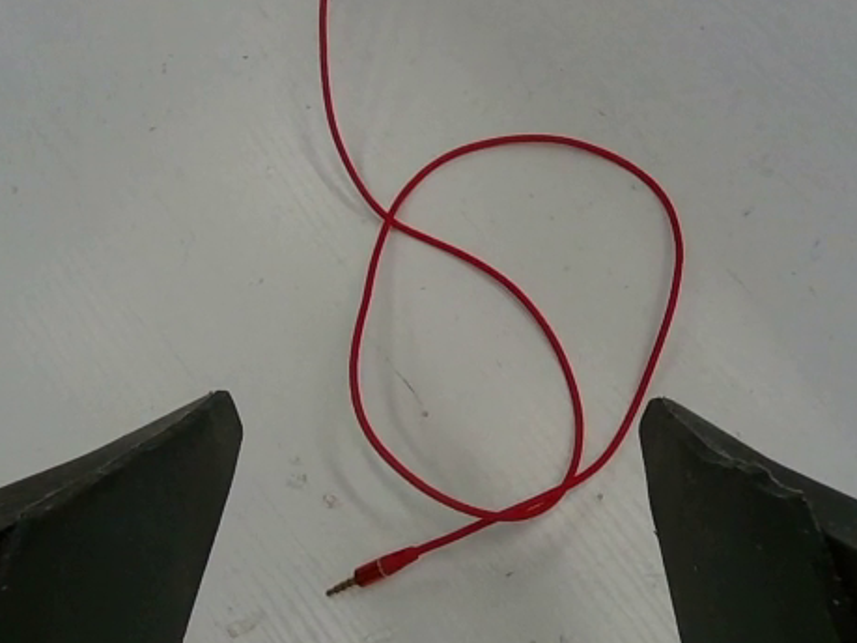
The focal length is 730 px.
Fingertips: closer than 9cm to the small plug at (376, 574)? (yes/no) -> No
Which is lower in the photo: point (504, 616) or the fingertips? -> Point (504, 616)
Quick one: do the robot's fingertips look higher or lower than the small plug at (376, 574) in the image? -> Higher
